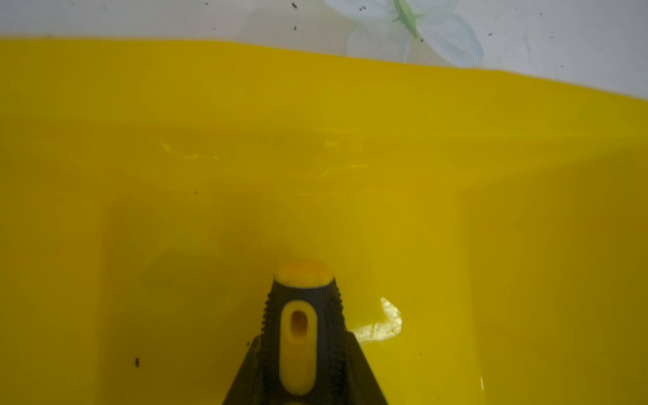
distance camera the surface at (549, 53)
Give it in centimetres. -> Estimated at 19.2 centimetres.
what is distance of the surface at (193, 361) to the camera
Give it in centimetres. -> About 10.5 centimetres from the camera.
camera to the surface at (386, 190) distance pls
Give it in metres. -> The camera is 0.128 metres from the surface at (386, 190).
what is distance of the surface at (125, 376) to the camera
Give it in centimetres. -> Close to 9.8 centimetres.
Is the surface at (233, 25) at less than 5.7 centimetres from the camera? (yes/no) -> No
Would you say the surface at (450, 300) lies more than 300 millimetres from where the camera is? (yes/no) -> No
